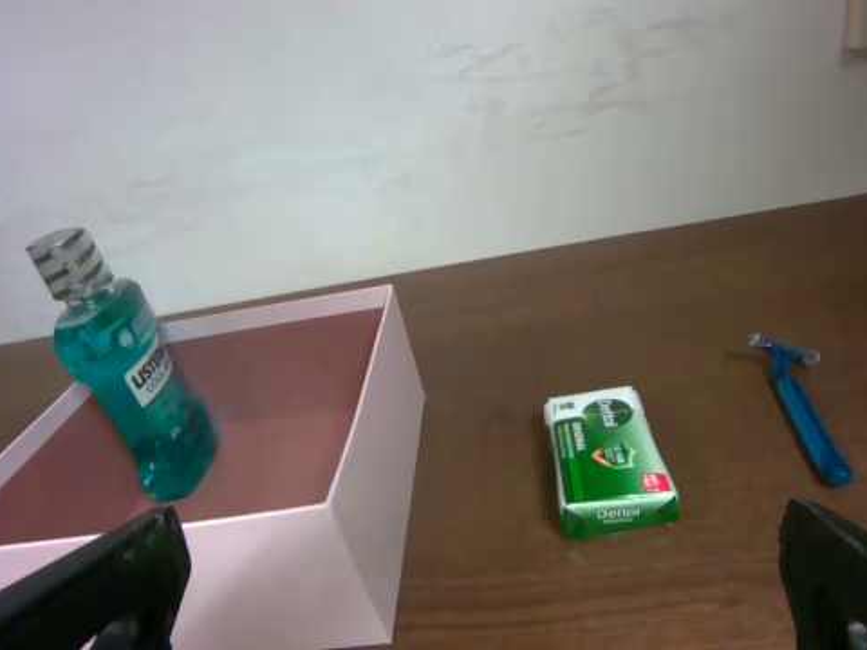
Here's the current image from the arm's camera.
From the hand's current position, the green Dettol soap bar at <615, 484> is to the right.
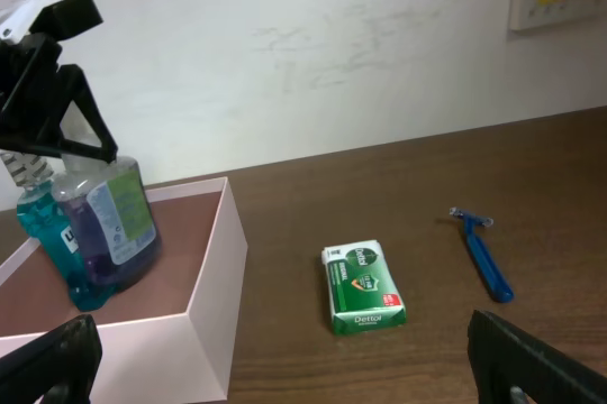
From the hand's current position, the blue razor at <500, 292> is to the right.
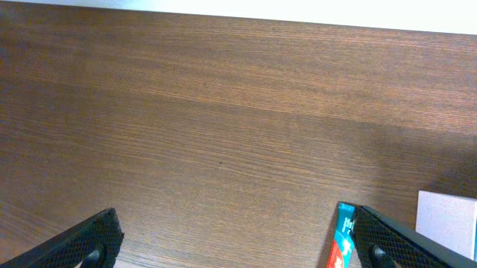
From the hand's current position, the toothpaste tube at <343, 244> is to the right.
